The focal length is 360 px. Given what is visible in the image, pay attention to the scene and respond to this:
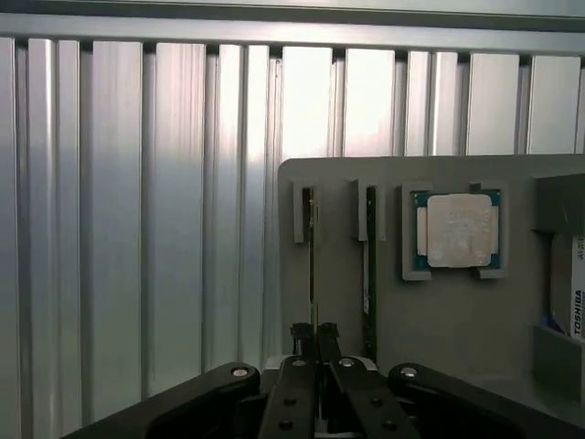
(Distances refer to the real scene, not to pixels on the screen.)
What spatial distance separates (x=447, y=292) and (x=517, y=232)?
5.7 cm

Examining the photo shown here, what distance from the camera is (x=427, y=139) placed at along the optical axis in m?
0.227

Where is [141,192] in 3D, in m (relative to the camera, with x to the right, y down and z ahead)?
(-0.095, -0.020, 0.227)

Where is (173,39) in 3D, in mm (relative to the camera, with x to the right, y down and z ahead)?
(-74, -115, 222)

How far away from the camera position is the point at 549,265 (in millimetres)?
222

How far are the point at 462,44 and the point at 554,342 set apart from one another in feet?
0.619

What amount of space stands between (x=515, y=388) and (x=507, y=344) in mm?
27

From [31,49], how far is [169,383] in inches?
8.95

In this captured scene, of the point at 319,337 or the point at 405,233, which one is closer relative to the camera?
the point at 319,337

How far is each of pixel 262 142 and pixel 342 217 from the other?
0.068m

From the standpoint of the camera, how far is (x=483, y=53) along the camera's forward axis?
0.224 metres

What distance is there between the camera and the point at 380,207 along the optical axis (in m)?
0.197

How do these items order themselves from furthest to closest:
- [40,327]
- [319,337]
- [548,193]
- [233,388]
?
[40,327] → [548,193] → [319,337] → [233,388]

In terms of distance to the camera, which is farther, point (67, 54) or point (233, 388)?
point (67, 54)

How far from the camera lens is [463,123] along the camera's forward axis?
227mm

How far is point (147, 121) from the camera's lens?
0.225 metres

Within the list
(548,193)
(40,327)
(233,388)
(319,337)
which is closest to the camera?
(233,388)

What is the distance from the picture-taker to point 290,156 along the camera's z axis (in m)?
0.226

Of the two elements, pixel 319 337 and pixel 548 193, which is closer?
pixel 319 337

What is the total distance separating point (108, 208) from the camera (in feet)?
0.743

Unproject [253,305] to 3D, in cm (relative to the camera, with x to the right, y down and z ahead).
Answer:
(-2.4, 5.2, 23.0)

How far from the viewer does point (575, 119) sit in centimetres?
22.7

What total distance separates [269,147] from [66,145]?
12.8 cm
